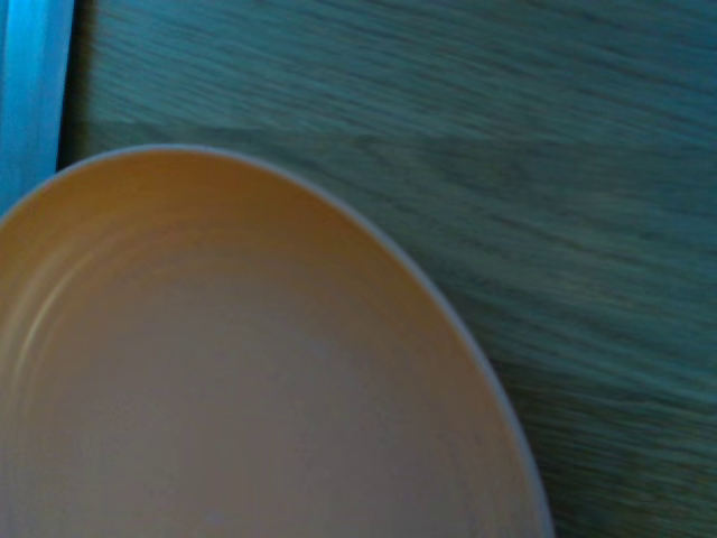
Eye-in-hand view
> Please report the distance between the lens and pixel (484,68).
about 154 millimeters
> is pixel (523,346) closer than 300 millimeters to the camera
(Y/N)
Y
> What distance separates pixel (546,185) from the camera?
about 149 millimeters
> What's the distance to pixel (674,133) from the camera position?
about 138 millimeters
